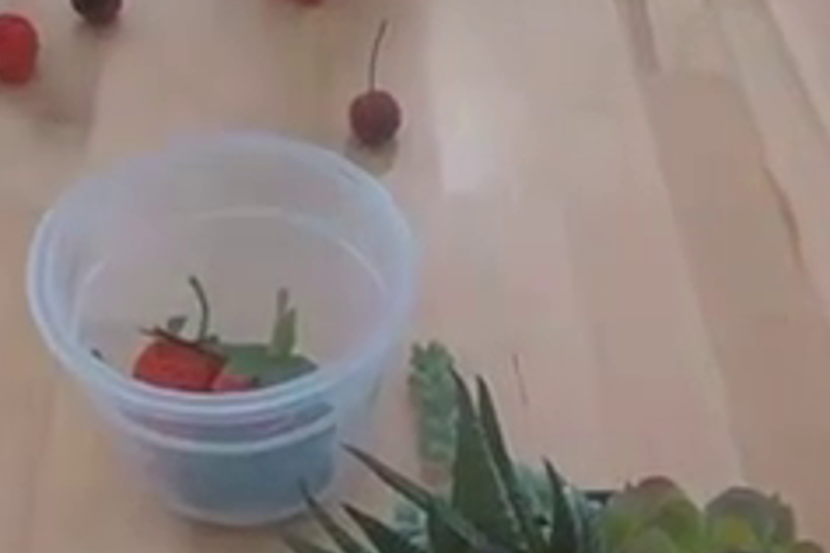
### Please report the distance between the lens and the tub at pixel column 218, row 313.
37.7 cm

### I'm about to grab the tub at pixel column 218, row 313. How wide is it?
10.7 cm

